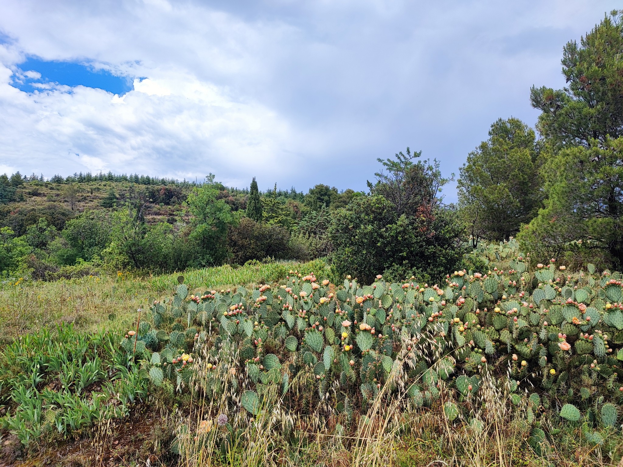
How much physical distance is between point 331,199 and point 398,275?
3213cm

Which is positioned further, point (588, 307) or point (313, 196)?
point (313, 196)

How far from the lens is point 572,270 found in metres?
6.34

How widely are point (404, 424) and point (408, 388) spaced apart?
0.25 meters

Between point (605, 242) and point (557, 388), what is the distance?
603cm

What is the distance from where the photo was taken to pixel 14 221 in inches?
1095

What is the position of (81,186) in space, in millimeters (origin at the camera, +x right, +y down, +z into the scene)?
(-35757, -7312, 46750)

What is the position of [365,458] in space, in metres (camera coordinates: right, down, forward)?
(0.28, 1.19, 1.59)

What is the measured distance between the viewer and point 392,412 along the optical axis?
188 cm

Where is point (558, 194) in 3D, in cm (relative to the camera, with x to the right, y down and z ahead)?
(553, -87, 672)

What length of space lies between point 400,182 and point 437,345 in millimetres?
5999

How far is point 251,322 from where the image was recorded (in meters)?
2.70

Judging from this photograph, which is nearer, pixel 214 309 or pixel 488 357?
pixel 488 357

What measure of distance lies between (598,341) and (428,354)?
1.23 metres

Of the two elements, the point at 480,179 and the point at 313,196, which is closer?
the point at 480,179

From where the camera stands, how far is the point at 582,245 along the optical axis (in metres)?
6.56

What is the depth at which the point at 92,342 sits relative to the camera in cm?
295

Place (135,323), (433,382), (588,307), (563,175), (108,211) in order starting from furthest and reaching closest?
(108,211), (563,175), (135,323), (588,307), (433,382)

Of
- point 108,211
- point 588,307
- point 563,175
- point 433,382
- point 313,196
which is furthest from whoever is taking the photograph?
point 313,196

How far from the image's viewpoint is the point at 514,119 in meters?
14.5

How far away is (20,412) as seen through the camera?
7.02ft

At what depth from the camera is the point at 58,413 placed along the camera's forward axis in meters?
2.12

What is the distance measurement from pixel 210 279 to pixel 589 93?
31.9ft
